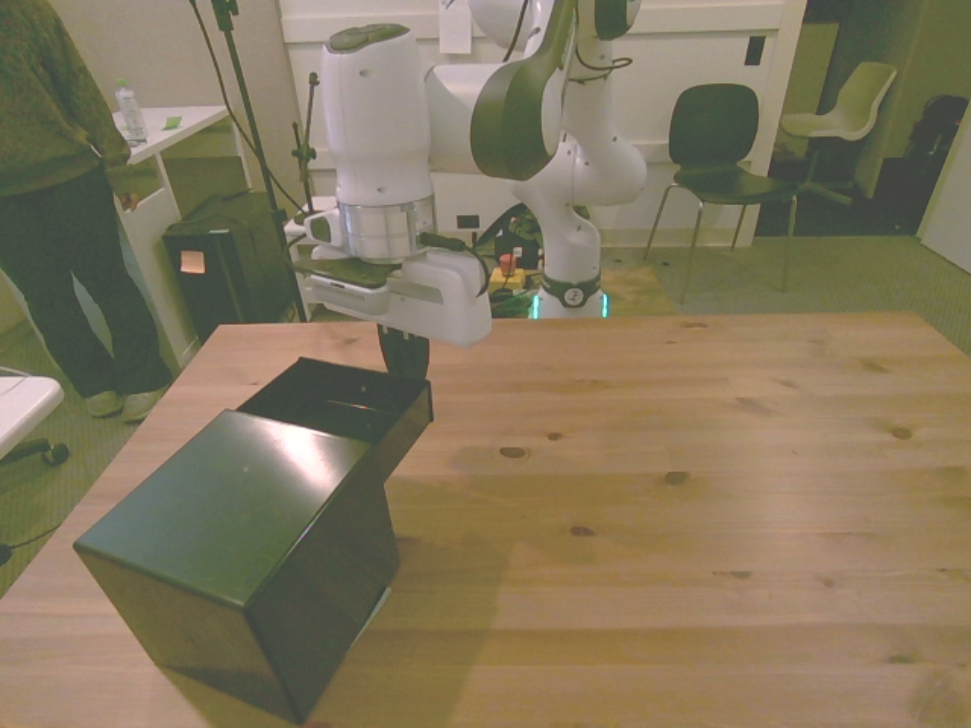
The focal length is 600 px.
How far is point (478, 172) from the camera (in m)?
0.543
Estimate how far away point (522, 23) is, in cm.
62.0
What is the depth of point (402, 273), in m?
0.530
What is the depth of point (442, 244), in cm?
50.6
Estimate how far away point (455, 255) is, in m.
0.504
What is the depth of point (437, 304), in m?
0.520
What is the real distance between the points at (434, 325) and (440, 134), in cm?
16.7
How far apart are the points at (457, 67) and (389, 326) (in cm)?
24.2
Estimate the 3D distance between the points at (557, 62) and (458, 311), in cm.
24.1
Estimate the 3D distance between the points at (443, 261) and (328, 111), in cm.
14.7
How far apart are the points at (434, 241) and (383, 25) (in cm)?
17.1
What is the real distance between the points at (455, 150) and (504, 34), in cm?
21.9
